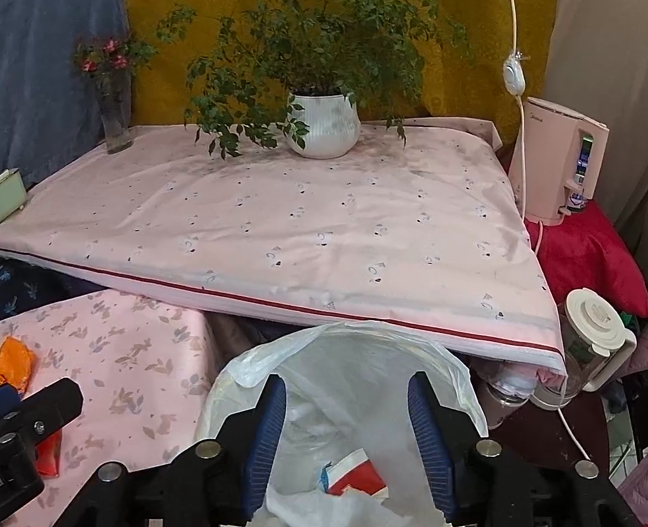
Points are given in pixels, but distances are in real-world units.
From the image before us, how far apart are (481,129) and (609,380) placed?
0.674 metres

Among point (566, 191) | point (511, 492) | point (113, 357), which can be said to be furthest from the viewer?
point (566, 191)

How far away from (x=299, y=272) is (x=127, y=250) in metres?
0.262

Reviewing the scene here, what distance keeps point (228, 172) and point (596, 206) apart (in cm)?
88.4

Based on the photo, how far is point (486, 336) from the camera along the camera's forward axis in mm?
314

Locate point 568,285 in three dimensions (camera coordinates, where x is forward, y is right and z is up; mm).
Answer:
(552, 480, -32)

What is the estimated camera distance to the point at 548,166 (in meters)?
0.538

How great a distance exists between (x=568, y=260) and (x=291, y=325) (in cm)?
54.7

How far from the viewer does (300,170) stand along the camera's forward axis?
2.130ft

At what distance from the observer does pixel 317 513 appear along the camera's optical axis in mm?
328

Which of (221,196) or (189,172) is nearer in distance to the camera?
(221,196)

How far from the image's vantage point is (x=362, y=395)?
0.397 meters

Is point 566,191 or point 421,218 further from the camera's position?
point 566,191

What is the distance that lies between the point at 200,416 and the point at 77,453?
0.159 metres

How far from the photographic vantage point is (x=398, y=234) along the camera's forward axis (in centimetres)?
46.1

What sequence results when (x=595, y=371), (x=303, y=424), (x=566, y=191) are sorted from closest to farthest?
1. (x=303, y=424)
2. (x=595, y=371)
3. (x=566, y=191)

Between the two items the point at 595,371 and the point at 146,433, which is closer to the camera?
the point at 146,433

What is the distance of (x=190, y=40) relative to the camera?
816 millimetres

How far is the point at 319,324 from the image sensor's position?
0.363 metres

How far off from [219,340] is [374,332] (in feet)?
0.690

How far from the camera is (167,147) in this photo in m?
0.886

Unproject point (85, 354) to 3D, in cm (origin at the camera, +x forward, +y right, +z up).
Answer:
(34.7, -30.5, -10.5)

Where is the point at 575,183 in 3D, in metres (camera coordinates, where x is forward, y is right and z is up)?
(0.525, 0.484, 0.171)
